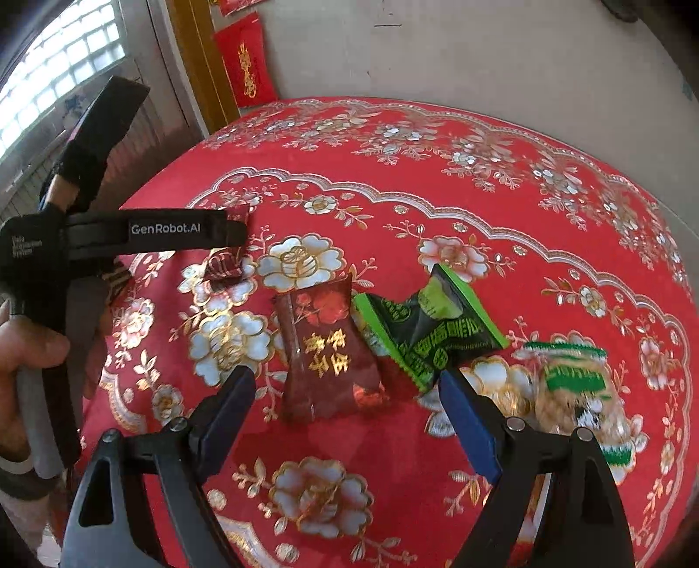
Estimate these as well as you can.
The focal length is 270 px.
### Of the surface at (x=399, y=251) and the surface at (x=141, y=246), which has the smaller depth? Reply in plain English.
Weighing the surface at (x=399, y=251) against the surface at (x=141, y=246) for camera distance, the nearer is the surface at (x=141, y=246).

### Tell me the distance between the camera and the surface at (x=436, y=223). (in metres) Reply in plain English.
From the viewpoint of this photo, the surface at (x=436, y=223) is 0.19 m away.

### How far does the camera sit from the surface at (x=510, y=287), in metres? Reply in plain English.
The camera is separated from the surface at (x=510, y=287) by 0.15 m.

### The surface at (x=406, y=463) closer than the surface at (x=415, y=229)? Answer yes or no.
Yes

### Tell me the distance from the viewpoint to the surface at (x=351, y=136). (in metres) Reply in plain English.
From the lens, the surface at (x=351, y=136) is about 0.30 m away.

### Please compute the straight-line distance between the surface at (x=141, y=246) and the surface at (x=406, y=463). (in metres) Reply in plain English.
A string stretched from the surface at (x=141, y=246) to the surface at (x=406, y=463) would measure 0.16 m.

